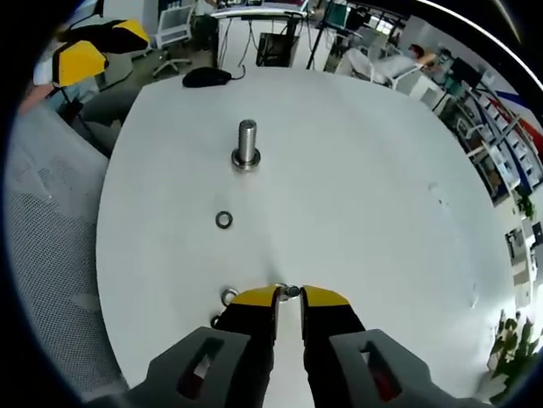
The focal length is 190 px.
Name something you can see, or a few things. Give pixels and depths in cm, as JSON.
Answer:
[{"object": "stud", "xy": [246, 142], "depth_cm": 19.4}, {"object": "white table", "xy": [359, 196], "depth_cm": 24.1}, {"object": "loose washer", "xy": [223, 220], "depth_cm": 20.0}]

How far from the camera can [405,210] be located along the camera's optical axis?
0.244 metres

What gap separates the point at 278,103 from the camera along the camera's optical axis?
0.323 m

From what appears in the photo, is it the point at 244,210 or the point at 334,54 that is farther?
the point at 334,54

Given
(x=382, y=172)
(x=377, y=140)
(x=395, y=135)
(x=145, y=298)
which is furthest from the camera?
(x=395, y=135)

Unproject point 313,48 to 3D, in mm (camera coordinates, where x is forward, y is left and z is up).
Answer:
(1372, -400, 1597)

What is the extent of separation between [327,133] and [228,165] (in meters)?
0.181

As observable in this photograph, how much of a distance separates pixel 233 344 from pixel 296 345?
0.459ft

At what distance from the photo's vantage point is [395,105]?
0.452 m

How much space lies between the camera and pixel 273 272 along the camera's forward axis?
18.1cm

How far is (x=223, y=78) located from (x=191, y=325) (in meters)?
0.435

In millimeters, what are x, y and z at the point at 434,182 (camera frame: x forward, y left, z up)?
(299, -370, 51)

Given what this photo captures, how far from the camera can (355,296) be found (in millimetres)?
176

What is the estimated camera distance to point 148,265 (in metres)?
0.163

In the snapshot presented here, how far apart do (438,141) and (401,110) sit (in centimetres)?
17.7

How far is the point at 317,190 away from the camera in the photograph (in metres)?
0.235

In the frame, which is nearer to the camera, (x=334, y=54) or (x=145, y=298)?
(x=145, y=298)

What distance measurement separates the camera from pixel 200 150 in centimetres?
24.3
